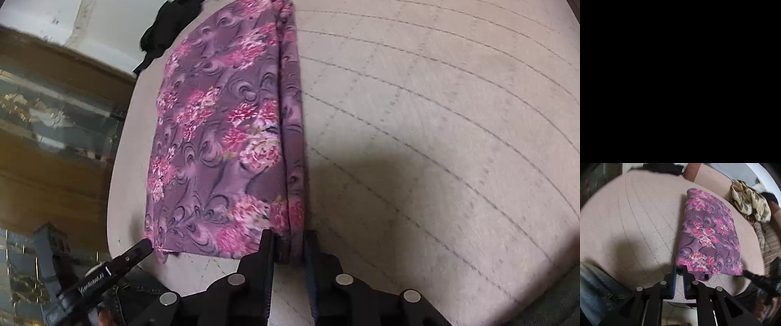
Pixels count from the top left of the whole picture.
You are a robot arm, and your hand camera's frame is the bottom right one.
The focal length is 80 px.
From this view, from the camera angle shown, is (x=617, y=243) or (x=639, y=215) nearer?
(x=617, y=243)

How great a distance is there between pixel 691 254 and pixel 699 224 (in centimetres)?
7.6

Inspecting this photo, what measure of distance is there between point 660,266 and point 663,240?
0.175ft

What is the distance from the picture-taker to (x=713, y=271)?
0.129 m

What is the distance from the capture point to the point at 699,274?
0.469 feet

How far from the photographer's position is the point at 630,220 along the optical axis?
0.146 m

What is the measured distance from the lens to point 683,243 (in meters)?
0.140

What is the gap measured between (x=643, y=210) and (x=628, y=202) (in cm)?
7.4

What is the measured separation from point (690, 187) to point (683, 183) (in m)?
0.067

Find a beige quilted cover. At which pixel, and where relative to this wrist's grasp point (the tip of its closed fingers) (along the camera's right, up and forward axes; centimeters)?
(630, 219), offset (-11.6, 10.0, 1.6)

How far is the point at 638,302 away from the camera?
0.044 metres

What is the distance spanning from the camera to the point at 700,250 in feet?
0.458

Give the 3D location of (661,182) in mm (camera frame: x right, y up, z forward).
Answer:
(-91, 319, 276)

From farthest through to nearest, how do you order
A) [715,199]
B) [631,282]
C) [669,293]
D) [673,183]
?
[673,183]
[715,199]
[631,282]
[669,293]

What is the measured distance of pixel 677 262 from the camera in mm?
126

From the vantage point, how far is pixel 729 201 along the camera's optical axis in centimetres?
50.5

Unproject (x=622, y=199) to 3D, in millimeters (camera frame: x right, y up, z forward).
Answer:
(-191, 158, 165)

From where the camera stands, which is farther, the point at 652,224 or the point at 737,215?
the point at 737,215
